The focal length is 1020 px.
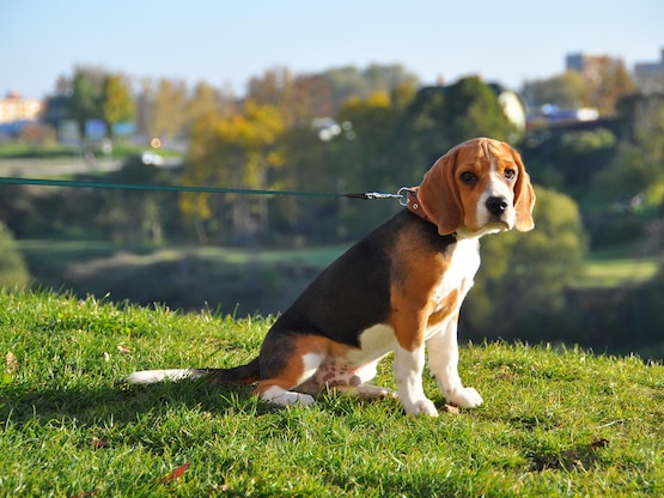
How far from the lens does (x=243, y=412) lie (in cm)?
531

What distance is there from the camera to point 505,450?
16.4 feet

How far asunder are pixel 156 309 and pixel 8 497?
138 inches

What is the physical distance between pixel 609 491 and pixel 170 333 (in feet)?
11.5

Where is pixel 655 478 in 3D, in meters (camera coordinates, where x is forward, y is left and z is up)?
(4.67, -1.48, -1.05)

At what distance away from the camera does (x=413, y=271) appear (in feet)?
17.3

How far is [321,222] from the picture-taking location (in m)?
69.1

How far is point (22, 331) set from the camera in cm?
658

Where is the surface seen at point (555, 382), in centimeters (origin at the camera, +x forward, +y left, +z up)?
(642, -141, -84)

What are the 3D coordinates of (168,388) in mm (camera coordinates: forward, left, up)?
(5561, 891, -758)

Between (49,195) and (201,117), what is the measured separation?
12464mm

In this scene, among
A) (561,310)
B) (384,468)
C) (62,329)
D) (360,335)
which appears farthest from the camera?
(561,310)

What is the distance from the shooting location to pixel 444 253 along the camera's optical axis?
5.25 metres

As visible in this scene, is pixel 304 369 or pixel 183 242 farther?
pixel 183 242

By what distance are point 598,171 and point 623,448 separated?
201 ft

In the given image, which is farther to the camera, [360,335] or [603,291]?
[603,291]

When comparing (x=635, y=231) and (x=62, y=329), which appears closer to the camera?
(x=62, y=329)

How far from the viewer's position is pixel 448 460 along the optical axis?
477cm

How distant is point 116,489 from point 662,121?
200ft

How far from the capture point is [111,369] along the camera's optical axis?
6.00 m

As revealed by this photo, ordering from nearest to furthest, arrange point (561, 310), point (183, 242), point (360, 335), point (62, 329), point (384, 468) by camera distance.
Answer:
1. point (384, 468)
2. point (360, 335)
3. point (62, 329)
4. point (561, 310)
5. point (183, 242)

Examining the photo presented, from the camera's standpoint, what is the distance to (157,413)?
523 centimetres

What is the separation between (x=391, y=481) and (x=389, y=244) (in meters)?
1.36
